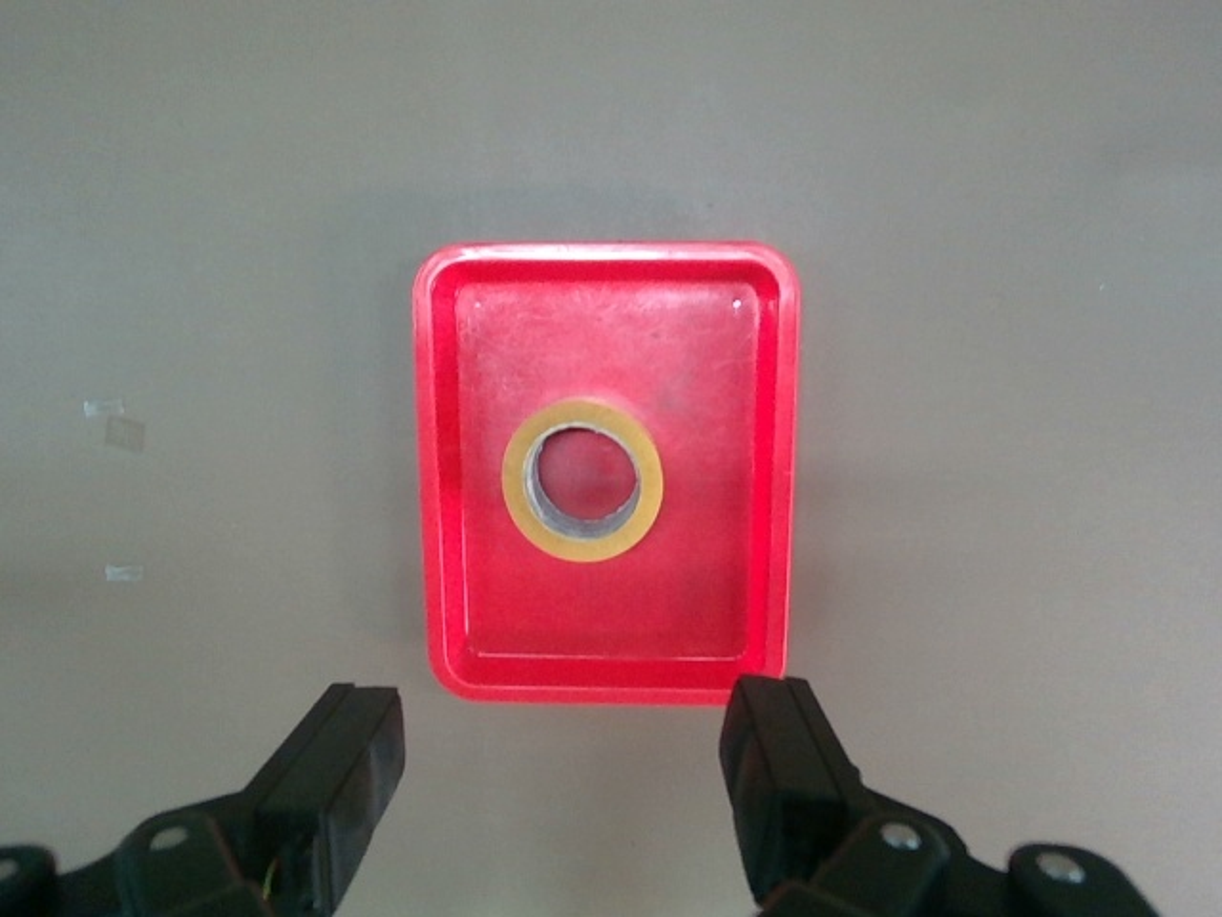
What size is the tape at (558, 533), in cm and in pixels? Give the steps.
Real size ≈ 11.1 cm
Edges: (583, 400), (583, 560)
Size in pixels = 560 − 400 = 160 px
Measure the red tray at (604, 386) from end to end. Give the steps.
Real size ≈ 33.1 cm
Edges: (606, 245), (606, 702)
Size in pixels = 702 − 245 = 457 px
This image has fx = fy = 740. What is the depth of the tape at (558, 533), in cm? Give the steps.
Depth = focal length × real size ÷ size in pixels = 740 × 11.1 ÷ 160 = 51.3 cm
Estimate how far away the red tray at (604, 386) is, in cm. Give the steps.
Depth = focal length × real size ÷ size in pixels = 740 × 33.1 ÷ 457 = 53.6 cm
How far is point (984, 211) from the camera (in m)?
0.51
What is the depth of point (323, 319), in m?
0.55
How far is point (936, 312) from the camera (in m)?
0.53
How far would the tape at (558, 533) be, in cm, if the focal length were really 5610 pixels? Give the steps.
Depth = focal length × real size ÷ size in pixels = 5610 × 11.1 ÷ 160 = 389.2 cm
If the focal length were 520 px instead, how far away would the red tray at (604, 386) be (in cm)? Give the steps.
Depth = focal length × real size ÷ size in pixels = 520 × 33.1 ÷ 457 = 37.7 cm
